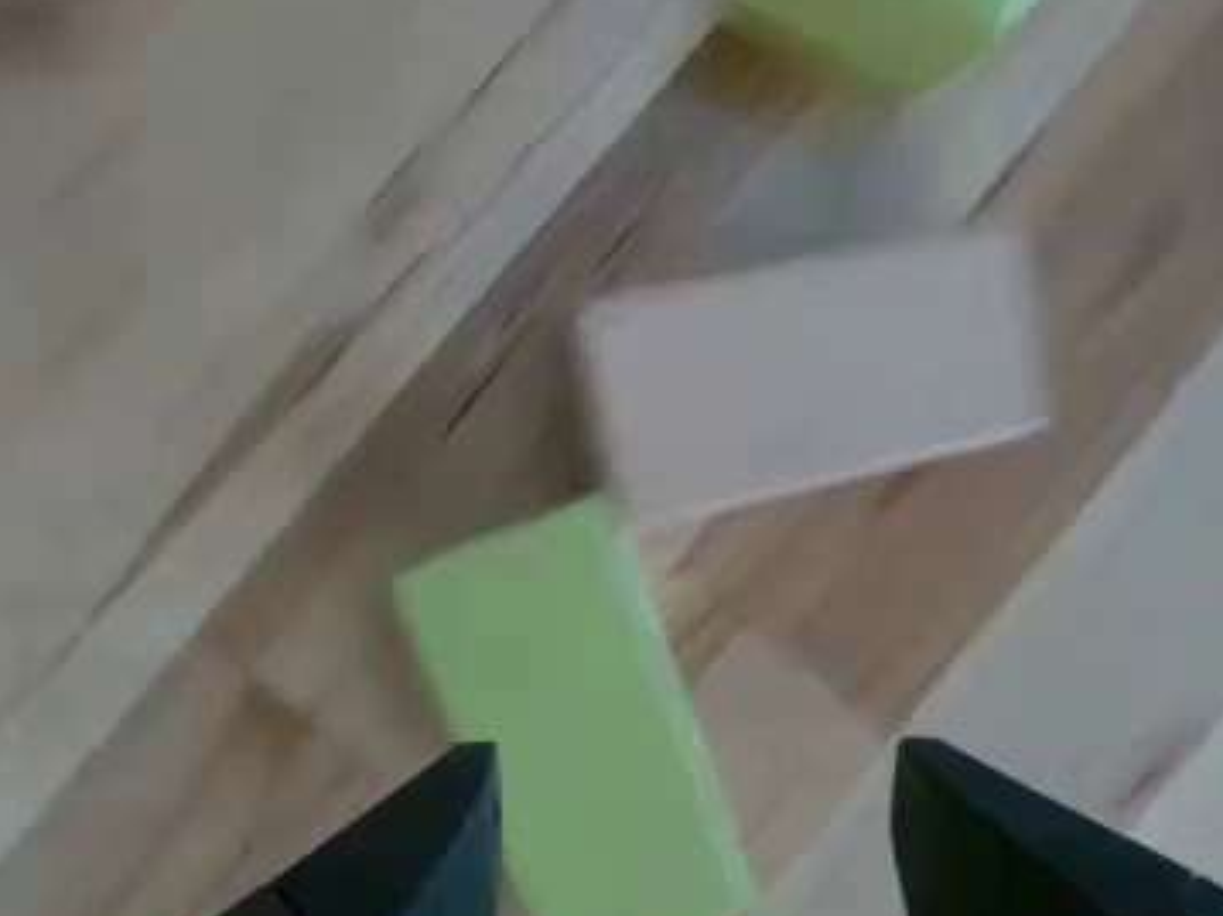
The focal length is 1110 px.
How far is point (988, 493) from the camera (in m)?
0.17
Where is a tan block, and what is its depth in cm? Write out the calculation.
Position in the image: (818, 370)
Edge pixels: (584, 419), (1044, 334)
Apparent size = sqrt((1044 - 584)**2 + (419 - 334)**2) = 468 px
Real size ~ 6.9 cm
Depth = focal length * real size / apparent size = 1110 * 6.9 / 468 = 16.4 cm
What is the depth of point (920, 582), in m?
0.16
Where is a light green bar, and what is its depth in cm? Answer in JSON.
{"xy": [568, 733], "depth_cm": 15.5}
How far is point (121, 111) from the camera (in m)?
0.13
